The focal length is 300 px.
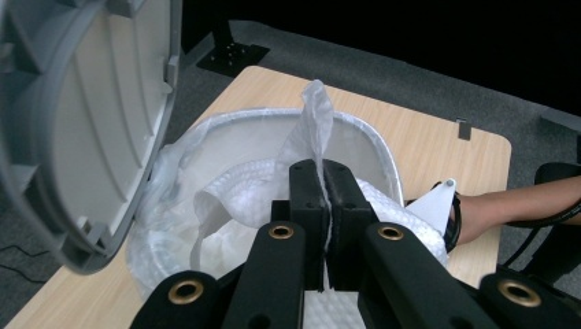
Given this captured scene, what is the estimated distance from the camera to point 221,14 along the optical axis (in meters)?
1.632

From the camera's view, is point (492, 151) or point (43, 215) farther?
point (492, 151)

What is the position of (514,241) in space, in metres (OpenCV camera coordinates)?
(0.842, 0.291, 1.109)

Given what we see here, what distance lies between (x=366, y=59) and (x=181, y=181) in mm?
1689

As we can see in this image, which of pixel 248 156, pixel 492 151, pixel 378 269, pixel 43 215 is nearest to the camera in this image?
pixel 378 269

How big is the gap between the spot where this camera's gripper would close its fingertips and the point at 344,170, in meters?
0.012

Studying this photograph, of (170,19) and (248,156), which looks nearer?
(170,19)

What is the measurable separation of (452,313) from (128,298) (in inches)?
19.81

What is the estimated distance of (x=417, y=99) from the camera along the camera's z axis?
1.534 m

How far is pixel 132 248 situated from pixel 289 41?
1.865 meters

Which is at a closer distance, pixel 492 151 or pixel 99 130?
pixel 99 130

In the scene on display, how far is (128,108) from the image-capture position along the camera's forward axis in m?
0.196

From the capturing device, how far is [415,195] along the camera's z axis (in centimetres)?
50.7

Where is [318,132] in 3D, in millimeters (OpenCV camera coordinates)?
(11, -13, 119)

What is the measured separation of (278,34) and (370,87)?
73.6 centimetres

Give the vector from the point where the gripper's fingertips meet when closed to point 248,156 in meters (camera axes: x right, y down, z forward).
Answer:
(-0.057, -0.016, 0.224)

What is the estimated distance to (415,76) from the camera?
163.6 centimetres

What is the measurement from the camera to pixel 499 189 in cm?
50.1

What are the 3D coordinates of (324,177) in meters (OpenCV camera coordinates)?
(0.012, 0.004, 0.104)

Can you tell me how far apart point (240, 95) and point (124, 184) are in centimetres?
49.7

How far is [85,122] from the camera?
0.144 m

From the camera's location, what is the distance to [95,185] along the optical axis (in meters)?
0.169

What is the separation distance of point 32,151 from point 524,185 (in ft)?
5.069

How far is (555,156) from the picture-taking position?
4.240ft

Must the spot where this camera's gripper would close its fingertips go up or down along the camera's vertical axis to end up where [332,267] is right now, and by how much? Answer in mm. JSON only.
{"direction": "down", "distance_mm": 21}

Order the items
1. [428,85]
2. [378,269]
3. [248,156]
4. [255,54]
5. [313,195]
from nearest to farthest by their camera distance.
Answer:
[378,269] < [313,195] < [248,156] < [428,85] < [255,54]

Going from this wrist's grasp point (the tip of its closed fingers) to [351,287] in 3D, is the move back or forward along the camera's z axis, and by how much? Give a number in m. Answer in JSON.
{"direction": "back", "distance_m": 0.030}
